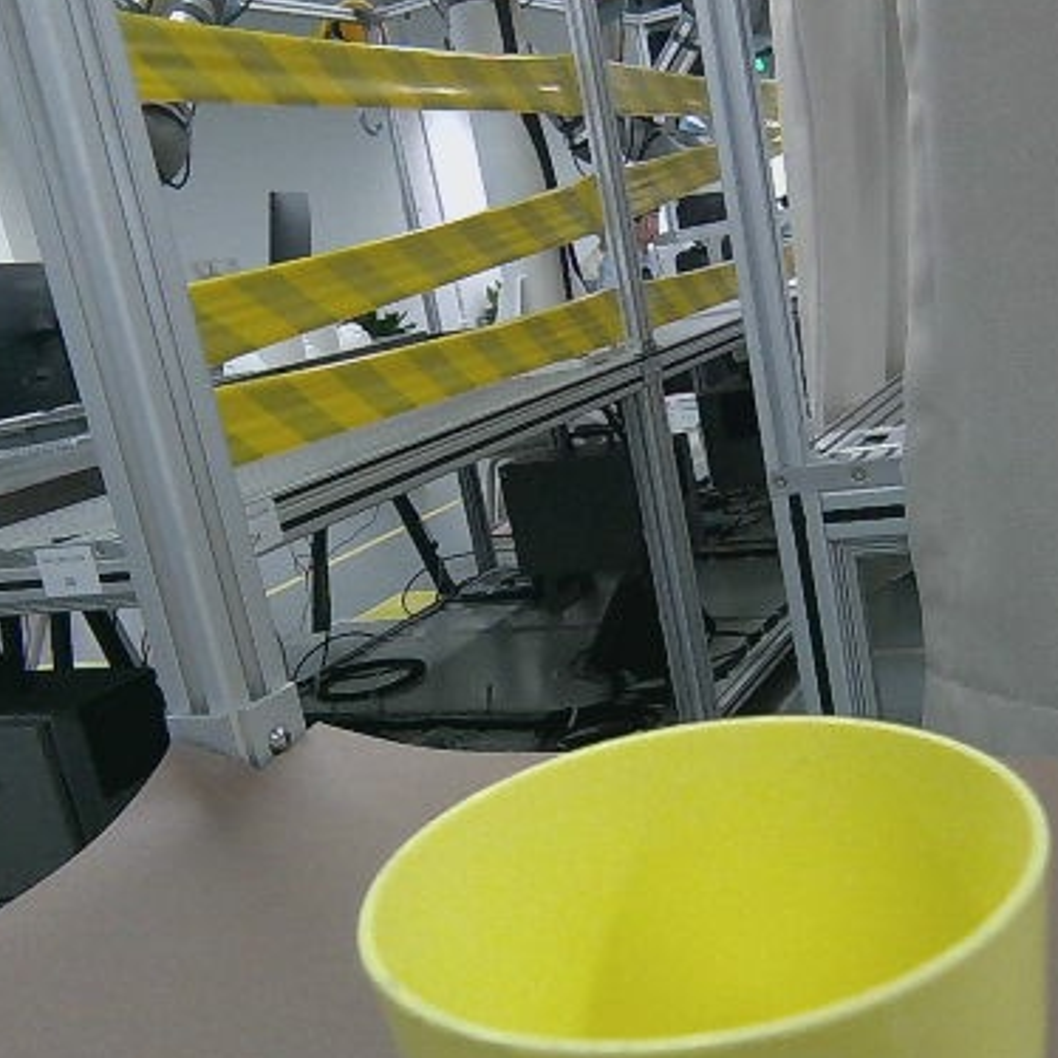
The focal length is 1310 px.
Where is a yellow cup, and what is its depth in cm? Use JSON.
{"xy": [705, 977], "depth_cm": 19.0}
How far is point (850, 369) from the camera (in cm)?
121.2
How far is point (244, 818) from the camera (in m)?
0.418
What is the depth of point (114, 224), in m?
0.400
